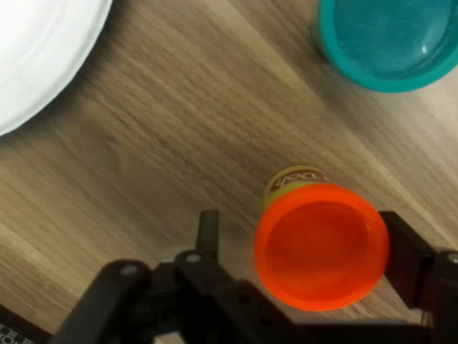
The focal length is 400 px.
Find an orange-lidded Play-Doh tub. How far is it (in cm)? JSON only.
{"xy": [321, 234], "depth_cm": 14.8}
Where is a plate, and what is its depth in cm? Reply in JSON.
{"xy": [13, 28], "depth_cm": 17.8}
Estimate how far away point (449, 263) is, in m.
0.118
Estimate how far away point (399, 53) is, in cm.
13.2
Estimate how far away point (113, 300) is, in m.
0.100
